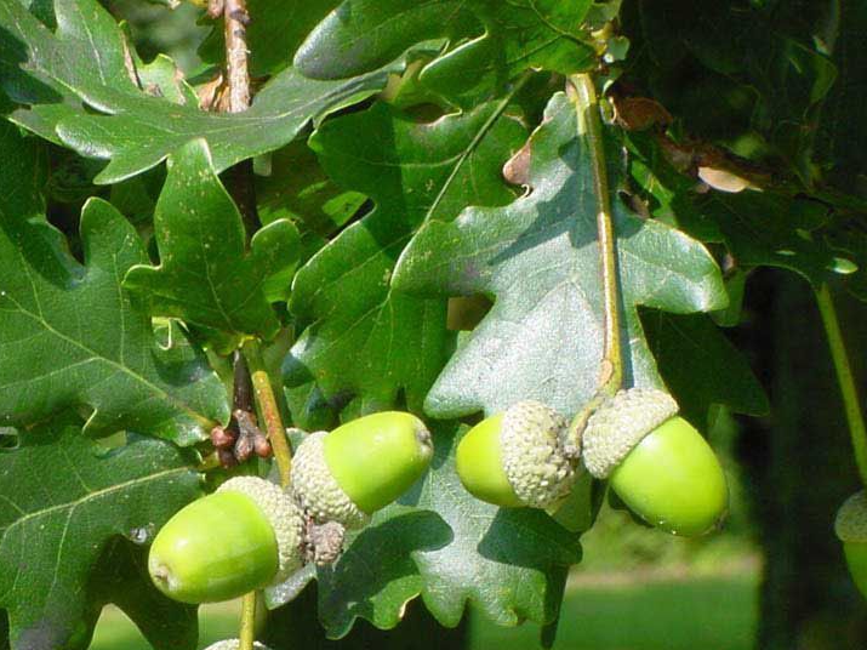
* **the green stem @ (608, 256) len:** 6.7 cm.
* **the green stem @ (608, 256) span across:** 0.3 cm.
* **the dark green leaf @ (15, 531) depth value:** 45.5 cm.
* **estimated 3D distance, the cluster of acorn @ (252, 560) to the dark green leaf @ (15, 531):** 5.9 cm.
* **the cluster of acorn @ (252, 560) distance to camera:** 41.6 cm.
